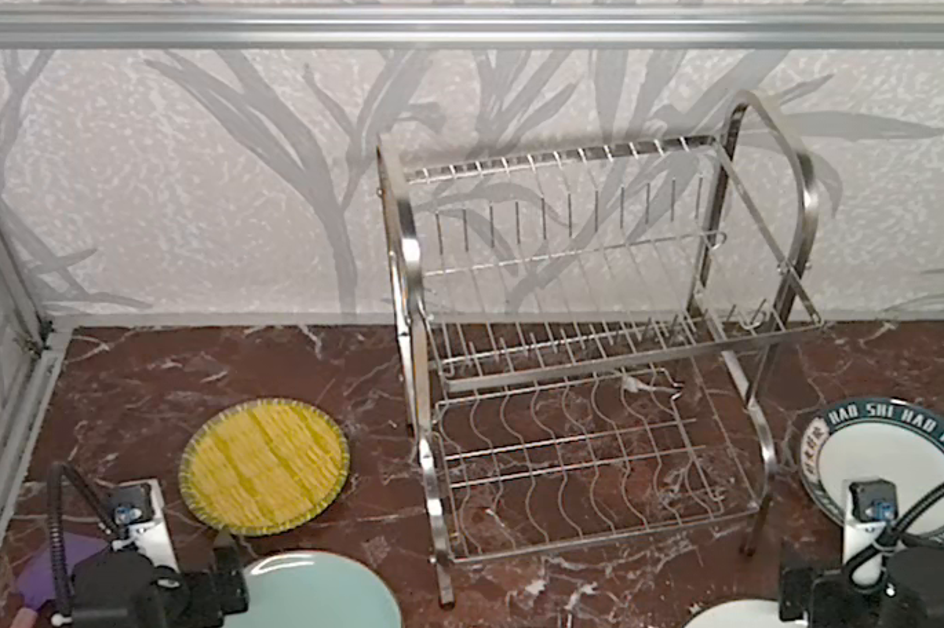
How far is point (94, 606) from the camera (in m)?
0.72
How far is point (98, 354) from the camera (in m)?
1.22
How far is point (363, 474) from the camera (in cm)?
109.9
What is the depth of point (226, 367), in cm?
120.1
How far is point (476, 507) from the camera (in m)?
1.07
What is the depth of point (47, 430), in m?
1.14
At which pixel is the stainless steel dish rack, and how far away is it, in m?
(585, 364), 0.759 m
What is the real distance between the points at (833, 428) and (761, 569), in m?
0.20
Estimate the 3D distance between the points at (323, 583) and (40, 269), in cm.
55.2
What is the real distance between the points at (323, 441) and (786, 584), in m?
0.51
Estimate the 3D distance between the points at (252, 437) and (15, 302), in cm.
37.5
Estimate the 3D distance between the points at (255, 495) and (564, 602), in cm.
34.2
